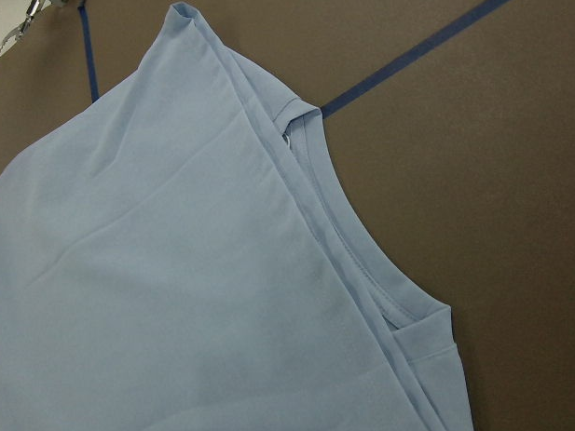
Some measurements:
farther of point <360, 424> and point <254, 130>: point <254, 130>
distance between point <184, 172> and point <42, 391> (millimetres): 213
point <547, 407> depth value (millimetres): 197
point <244, 339> compared to point <432, 407>, nearer: point <432, 407>
point <254, 130> / point <432, 407> distance (millimetres): 219
lens-to-point <42, 391> distance (millimetres): 351
point <184, 172> distance from viewpoint (millimetres): 354
